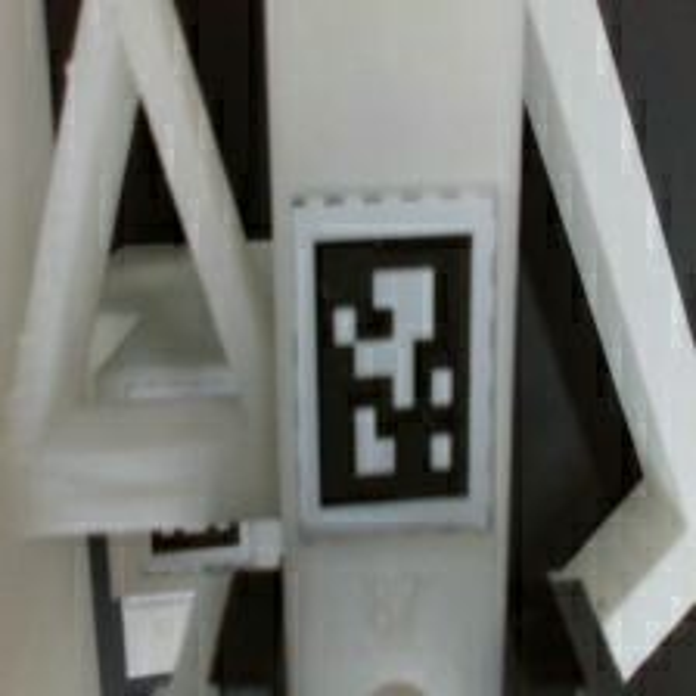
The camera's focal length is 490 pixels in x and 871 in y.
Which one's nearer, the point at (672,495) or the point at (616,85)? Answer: the point at (616,85)
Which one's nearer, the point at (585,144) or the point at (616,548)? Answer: the point at (585,144)
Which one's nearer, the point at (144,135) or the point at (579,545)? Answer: the point at (144,135)
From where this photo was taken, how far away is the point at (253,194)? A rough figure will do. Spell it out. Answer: twenty centimetres
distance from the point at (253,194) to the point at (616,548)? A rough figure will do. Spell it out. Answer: eighteen centimetres
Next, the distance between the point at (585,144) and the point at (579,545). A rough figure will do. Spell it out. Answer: eleven centimetres
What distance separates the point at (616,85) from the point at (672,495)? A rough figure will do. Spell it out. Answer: ten centimetres
